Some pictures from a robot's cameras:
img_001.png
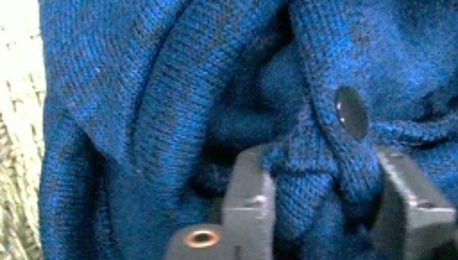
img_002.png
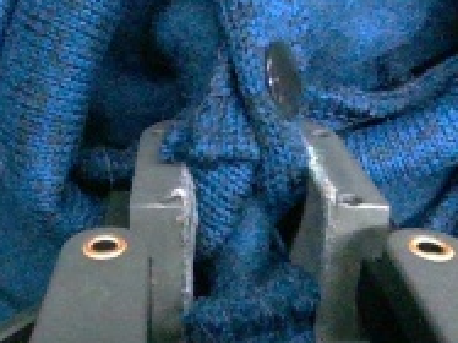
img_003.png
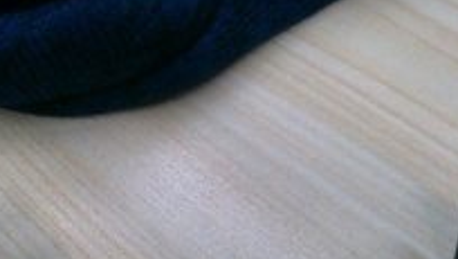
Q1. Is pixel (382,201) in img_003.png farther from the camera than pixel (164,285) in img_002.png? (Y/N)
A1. Y.

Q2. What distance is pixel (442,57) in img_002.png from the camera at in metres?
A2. 0.108m.

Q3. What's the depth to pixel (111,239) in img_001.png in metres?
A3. 0.146m.

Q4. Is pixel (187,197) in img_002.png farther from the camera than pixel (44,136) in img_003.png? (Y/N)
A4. N.

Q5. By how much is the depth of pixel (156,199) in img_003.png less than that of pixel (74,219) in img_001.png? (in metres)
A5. 0.028m.

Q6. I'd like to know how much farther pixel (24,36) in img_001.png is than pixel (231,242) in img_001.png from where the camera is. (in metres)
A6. 0.142m.

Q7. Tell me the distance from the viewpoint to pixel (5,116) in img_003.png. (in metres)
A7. 0.117m.

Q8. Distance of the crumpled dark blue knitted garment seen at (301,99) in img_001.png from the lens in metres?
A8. 0.093m.

